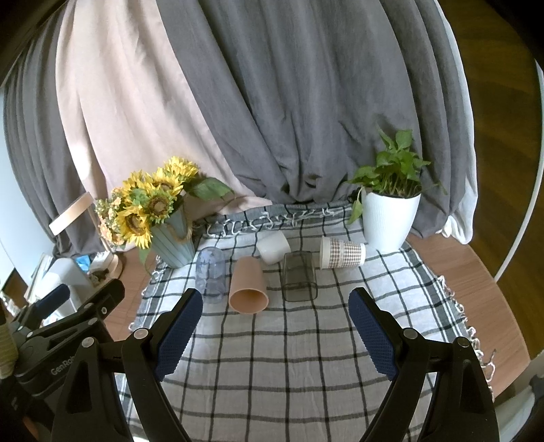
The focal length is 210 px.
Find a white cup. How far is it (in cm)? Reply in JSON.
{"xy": [272, 246], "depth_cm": 45.6}
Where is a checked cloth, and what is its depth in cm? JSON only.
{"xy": [289, 372], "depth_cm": 28.0}
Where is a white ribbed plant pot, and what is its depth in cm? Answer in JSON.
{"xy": [388, 217], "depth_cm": 38.1}
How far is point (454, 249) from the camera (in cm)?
39.8
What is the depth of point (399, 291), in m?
0.353
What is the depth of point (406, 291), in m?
0.348
